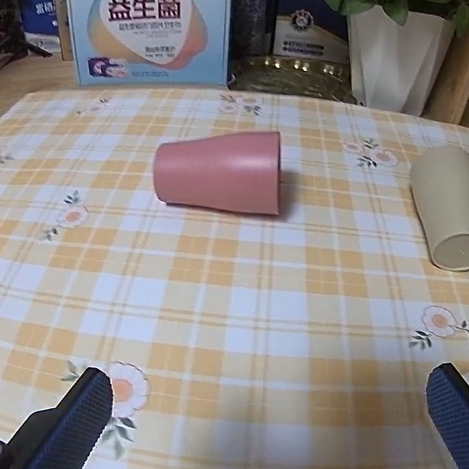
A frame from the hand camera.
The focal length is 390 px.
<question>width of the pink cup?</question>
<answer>0.062 metres.</answer>
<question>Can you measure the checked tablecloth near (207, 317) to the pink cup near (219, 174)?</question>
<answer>0.113 metres.</answer>
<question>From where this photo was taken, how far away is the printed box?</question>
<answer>0.511 metres.</answer>
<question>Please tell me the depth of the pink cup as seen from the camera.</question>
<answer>0.303 metres.</answer>
